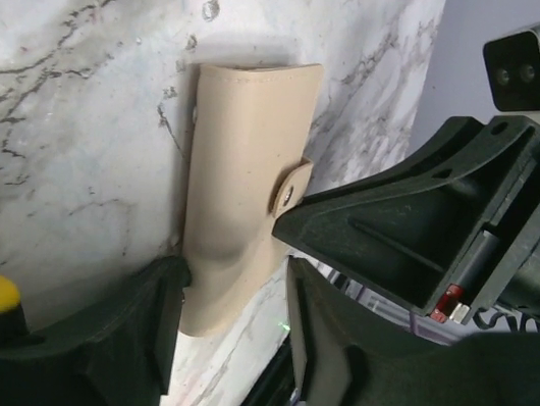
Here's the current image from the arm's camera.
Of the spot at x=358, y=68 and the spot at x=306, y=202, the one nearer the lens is the spot at x=306, y=202.
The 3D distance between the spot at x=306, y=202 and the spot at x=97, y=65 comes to 0.129 m.
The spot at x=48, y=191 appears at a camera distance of 0.094 m.
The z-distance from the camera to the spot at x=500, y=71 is 0.233 m.
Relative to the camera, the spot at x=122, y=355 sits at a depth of 0.075 m.
